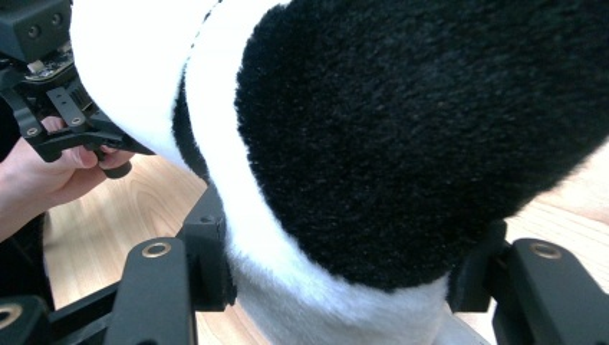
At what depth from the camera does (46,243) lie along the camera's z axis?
37.4cm

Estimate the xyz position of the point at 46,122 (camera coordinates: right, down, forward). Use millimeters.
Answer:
(-150, -29, 180)

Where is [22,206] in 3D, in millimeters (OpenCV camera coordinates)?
(-242, 29, 267)

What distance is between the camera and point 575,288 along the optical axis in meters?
0.06

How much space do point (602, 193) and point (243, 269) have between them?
0.24 meters

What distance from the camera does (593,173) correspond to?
209mm

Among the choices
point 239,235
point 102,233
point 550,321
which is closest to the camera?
point 550,321

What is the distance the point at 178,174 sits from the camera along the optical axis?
363mm

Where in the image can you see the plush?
[374, 144]

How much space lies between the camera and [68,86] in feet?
0.66

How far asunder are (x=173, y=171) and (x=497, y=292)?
359mm

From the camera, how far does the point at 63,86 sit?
20.2 cm

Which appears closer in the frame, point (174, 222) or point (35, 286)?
point (174, 222)

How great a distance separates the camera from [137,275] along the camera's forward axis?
0.06 metres

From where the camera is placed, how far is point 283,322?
77 millimetres

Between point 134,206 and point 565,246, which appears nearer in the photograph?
point 565,246

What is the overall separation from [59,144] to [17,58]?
0.07 m
